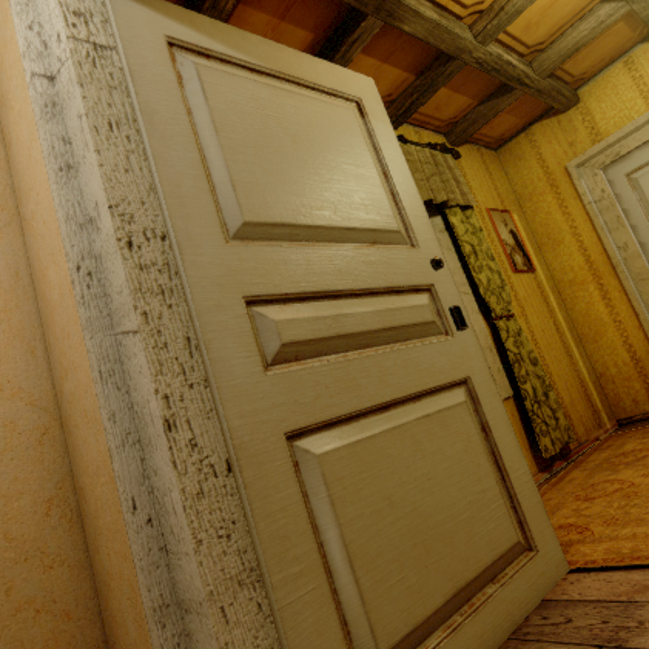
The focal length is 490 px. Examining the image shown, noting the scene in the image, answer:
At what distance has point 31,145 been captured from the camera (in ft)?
5.55

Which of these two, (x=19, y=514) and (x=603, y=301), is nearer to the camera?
(x=19, y=514)

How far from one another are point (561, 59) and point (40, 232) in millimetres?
3736

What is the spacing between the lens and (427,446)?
58.8 inches

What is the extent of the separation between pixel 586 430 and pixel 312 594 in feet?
11.6

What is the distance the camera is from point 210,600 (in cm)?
101

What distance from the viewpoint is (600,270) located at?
168 inches

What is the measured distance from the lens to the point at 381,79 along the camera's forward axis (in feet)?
11.2

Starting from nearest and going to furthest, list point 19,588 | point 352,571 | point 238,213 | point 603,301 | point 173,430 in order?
point 173,430
point 352,571
point 238,213
point 19,588
point 603,301

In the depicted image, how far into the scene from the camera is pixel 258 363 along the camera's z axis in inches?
49.1

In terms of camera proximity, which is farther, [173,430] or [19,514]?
[19,514]

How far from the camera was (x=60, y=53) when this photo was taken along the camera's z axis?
1.35 m

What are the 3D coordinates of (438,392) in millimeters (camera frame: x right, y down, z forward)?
(391, 230, 1652)

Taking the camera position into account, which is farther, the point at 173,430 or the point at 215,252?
the point at 215,252

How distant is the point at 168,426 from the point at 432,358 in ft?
3.00

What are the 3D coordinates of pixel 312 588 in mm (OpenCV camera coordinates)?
(-24, 587, 1107)

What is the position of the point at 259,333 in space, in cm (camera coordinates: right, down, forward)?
(-17, 2, 131)

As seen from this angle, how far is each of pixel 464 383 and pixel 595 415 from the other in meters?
3.01

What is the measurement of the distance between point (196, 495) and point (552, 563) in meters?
1.27

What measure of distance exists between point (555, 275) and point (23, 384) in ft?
14.3

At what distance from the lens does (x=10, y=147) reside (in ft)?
6.30

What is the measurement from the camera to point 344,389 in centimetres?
138

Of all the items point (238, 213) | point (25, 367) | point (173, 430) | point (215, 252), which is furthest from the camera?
point (25, 367)
